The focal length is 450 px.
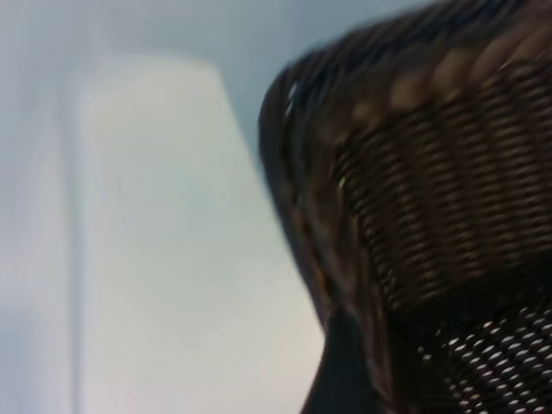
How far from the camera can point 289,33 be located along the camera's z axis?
0.241 meters

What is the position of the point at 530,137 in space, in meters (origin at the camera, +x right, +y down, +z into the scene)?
(0.140, -0.033, 0.253)

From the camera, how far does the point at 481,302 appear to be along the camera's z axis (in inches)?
10.70

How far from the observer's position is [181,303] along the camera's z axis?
0.253 meters

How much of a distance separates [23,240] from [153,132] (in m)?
0.090

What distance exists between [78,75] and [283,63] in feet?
0.351

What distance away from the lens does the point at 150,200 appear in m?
0.244

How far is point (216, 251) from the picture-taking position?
251mm

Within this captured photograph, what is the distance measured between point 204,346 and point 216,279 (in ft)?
0.132

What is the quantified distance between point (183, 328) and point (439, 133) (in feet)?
0.602

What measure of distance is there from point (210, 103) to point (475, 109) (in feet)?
0.483

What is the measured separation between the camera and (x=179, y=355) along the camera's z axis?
0.256 m

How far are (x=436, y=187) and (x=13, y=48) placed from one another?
24.0 centimetres

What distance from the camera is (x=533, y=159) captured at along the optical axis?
0.835ft

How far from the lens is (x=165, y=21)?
23.4 cm

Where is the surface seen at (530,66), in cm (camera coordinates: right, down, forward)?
(13.6, -7.0, 24.5)

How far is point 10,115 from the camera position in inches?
9.12

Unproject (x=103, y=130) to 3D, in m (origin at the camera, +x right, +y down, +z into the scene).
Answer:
(-0.094, -0.034, 0.237)
